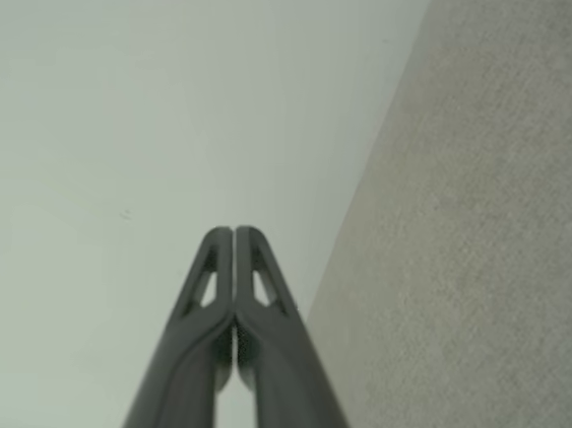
Operator: Estimate depth: the spot at (433, 180). Use a full sentence.
Robot: Relative to the camera, the spot at (433, 180) sits at a depth of 31.0 cm.
Operator: What's the range from the camera to the spot at (433, 68)? Use a full sentence.
Robot: The range from the camera to the spot at (433, 68) is 33.6 cm.
Operator: Depth to the spot at (337, 26), please. Tell me briefly.
Robot: The scene depth at the spot at (337, 26) is 58.9 cm.
Operator: By what amount is the spot at (327, 16) deeper than the spot at (541, 230)? Use a full sentence.
Robot: The depth gap between the spot at (541, 230) and the farther spot at (327, 16) is 36.7 cm.
Operator: Seen from the camera, which is farther off, the spot at (64, 372) or the spot at (373, 350)? Use a full sentence.
Robot: Out of the spot at (64, 372) and the spot at (373, 350), the one further from the camera is the spot at (64, 372).
Operator: Roughly how far is the spot at (541, 230) from the spot at (337, 26) in the actual scene? Use a full sentence.
Robot: The vector from the spot at (541, 230) to the spot at (337, 26) has a length of 43.9 cm.
Operator: what's the real distance the spot at (373, 350) to the spot at (433, 68)
Use a full sentence.
Robot: The distance of the spot at (373, 350) from the spot at (433, 68) is about 19.4 cm.
